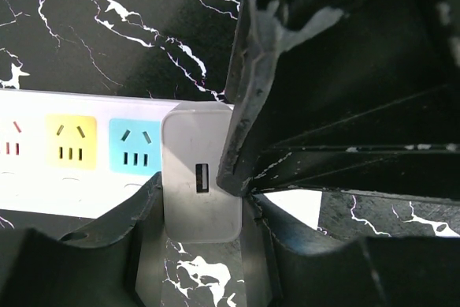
<question>In what sideways direction, relative to this photo, does the power strip near <56, 153> have to be moved to line up with the gripper?
A) right B) left</question>
<answer>A</answer>
<question>fingertips past the power strip near <56, 153> after moving the gripper 20 millimetres forward?
A) No B) Yes</question>
<answer>A</answer>
<question>Moving the power strip near <56, 153> toward the plug near <202, 212>: is that a move to the left or to the right in this view?
A) right B) left</question>
<answer>A</answer>
